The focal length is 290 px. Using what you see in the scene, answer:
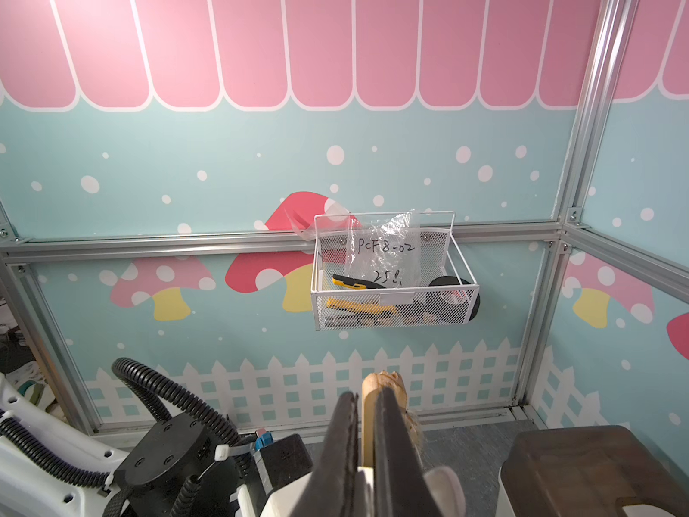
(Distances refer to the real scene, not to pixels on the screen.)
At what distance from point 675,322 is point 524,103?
0.383 metres

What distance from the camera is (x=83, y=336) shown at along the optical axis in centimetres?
61.3

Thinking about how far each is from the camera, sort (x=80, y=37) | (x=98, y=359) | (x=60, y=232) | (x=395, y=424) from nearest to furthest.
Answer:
(x=395, y=424)
(x=80, y=37)
(x=60, y=232)
(x=98, y=359)

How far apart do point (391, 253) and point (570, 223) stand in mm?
363

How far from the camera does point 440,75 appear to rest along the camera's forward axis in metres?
0.459

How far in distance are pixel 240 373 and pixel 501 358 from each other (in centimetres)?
61.1

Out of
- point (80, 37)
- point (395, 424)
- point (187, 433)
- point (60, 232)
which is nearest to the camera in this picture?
point (395, 424)

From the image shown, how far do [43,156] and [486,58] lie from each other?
726 mm

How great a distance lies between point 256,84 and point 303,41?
0.095 m

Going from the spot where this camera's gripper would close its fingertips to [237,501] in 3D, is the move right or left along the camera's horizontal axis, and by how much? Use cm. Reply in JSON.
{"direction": "left", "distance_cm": 8.8}

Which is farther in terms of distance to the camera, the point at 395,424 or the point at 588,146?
the point at 588,146

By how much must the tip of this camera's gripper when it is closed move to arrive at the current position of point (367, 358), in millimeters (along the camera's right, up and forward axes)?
(50, -165, 572)

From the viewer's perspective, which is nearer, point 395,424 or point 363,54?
point 395,424

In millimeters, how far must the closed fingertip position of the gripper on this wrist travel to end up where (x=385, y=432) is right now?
18

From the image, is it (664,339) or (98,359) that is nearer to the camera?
(664,339)

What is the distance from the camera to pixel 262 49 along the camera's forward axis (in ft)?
1.443

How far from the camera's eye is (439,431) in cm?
63.3

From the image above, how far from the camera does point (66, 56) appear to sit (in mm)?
435

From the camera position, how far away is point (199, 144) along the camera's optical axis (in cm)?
48.4

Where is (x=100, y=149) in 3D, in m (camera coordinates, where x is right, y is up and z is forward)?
(-0.387, 0.162, 0.483)

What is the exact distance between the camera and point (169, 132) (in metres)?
0.477

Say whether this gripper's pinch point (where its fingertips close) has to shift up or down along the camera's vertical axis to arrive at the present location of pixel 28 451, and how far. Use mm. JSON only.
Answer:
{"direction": "down", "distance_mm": 97}

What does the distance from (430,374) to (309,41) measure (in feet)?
2.227

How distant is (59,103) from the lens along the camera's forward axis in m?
0.457

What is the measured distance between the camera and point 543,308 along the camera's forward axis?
60.4cm

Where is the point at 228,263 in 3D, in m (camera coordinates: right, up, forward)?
(-0.218, -0.008, 0.562)

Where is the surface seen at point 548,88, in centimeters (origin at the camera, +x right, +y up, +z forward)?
(35.4, 27.3, 47.0)
